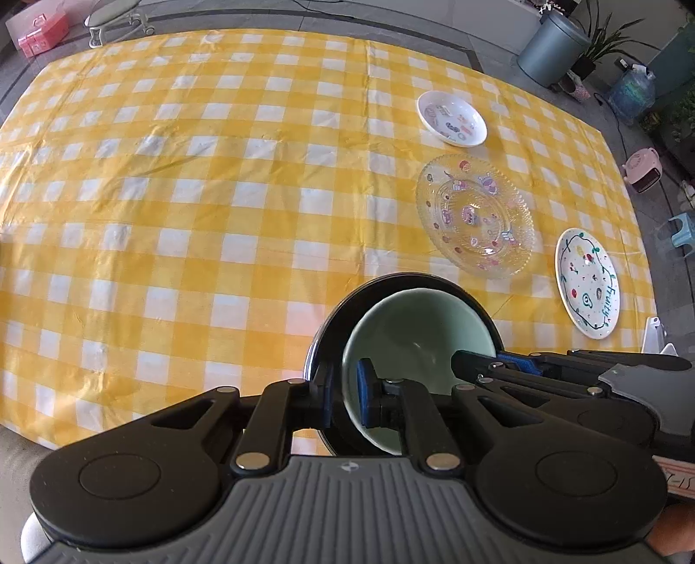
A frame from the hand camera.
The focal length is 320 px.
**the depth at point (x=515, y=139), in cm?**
38.9

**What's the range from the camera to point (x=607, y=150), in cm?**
47.0

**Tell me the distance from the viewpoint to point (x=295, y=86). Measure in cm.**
33.6

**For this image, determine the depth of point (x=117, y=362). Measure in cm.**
22.4

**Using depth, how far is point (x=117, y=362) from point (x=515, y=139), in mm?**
549

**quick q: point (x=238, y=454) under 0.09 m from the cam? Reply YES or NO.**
YES.

